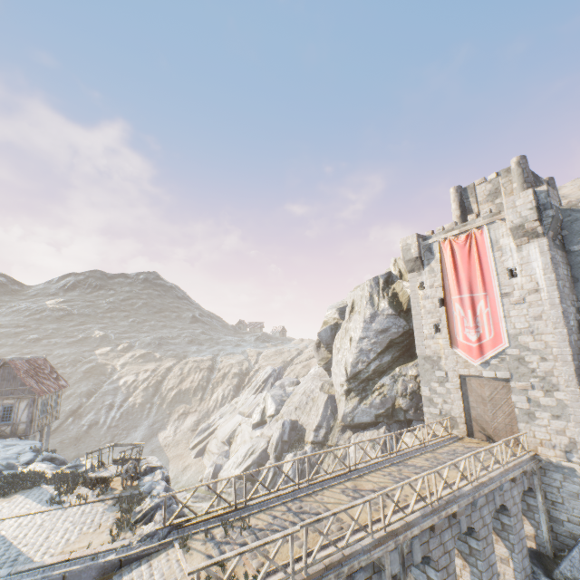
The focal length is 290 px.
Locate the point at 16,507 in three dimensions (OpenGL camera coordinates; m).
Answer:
(-11.47, -9.11, -12.17)

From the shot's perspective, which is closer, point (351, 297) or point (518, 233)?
point (518, 233)

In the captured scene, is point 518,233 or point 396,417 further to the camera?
point 396,417

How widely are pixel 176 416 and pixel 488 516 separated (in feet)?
156

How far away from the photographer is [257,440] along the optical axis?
34031 millimetres

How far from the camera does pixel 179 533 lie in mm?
9867

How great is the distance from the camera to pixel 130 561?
29.4 ft

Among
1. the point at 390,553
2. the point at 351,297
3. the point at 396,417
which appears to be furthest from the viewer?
the point at 351,297

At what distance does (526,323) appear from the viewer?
1678 centimetres

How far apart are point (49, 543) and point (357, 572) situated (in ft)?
33.4

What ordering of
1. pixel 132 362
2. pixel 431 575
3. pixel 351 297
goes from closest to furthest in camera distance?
pixel 431 575
pixel 351 297
pixel 132 362

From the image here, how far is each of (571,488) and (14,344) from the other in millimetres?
93026

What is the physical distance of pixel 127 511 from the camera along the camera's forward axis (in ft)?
36.3

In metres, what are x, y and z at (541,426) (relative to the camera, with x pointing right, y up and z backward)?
(13.77, -7.47, -15.88)

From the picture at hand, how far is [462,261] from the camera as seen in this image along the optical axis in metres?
19.9

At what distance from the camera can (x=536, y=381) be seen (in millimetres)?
16219

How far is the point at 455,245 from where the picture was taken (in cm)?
2041

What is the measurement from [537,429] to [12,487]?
26.7 meters

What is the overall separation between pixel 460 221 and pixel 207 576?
1097 inches

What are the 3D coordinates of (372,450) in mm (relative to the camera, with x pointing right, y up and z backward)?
(6818, -13226, -23844)

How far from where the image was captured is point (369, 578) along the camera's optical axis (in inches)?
356

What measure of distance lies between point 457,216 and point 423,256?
253 inches

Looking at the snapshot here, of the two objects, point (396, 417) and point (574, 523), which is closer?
point (574, 523)
